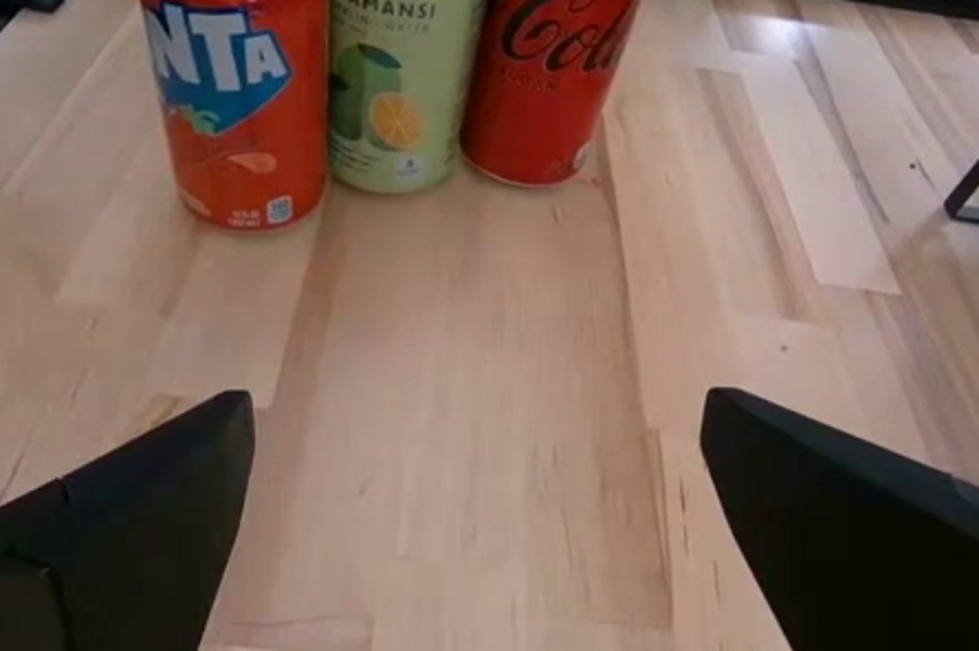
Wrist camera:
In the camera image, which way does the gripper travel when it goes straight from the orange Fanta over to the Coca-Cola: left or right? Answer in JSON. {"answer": "right"}
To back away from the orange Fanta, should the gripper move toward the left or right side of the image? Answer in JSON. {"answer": "right"}
